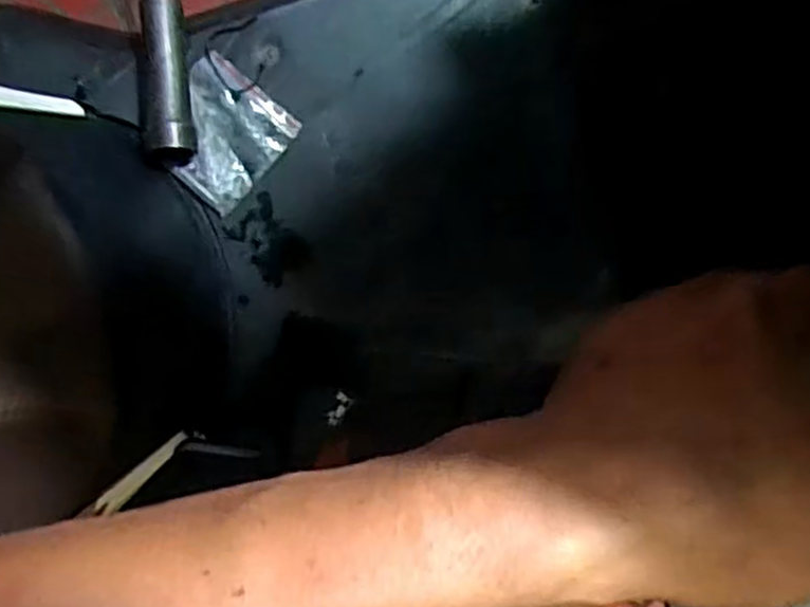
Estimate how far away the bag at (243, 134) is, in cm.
69.9
